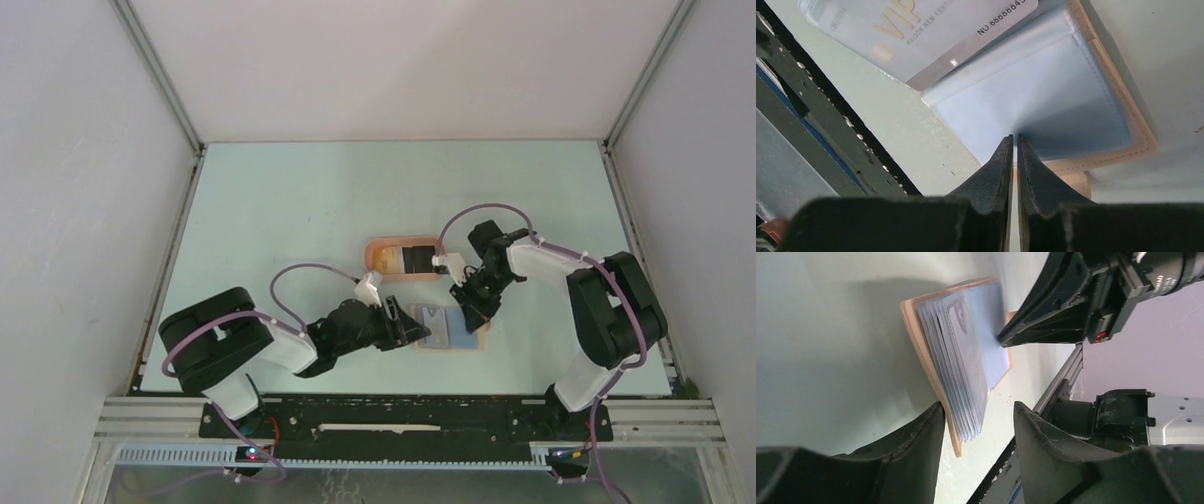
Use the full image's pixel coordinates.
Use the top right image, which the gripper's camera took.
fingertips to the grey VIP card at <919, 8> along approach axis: 0.6 inches
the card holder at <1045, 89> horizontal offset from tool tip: 0.5 inches right
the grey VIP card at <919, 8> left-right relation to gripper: left
